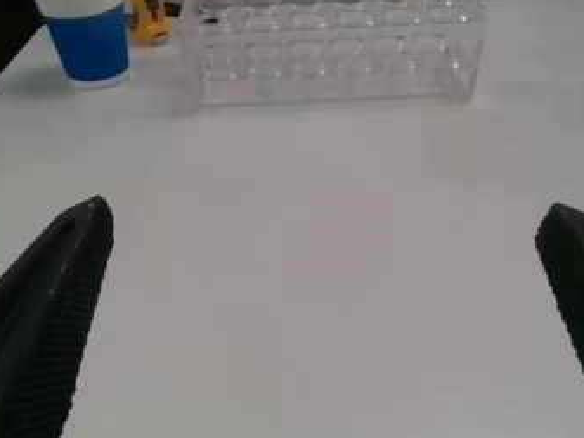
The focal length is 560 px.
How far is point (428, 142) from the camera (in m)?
0.420
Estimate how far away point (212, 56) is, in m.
0.454
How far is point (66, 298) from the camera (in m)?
0.097
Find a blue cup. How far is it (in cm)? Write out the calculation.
Pixel: (84, 9)
Edges: (55, 42), (123, 14)
Apparent span = sqrt((123 - 55)^2 + (42 - 14)^2) = 74 px
Actual span: about 6.4 cm
Distance from the camera = focal length * actual span / apparent span = 560 * 6.4 / 74 = 48.4 cm
